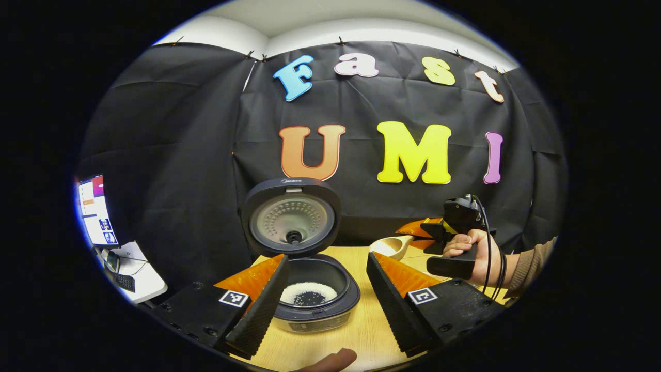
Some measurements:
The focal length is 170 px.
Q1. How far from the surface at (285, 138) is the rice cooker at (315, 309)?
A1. Estimated: 732mm.

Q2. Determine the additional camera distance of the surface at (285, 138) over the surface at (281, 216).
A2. Around 388mm, I think.

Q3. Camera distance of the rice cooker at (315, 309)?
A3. Depth: 206mm.

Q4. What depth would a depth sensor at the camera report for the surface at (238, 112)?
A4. Roughly 701mm.

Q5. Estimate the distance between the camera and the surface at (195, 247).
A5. The depth is 569mm.

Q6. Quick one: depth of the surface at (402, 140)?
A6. It's about 585mm away.

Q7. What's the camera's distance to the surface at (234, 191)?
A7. Somewhere near 751mm.

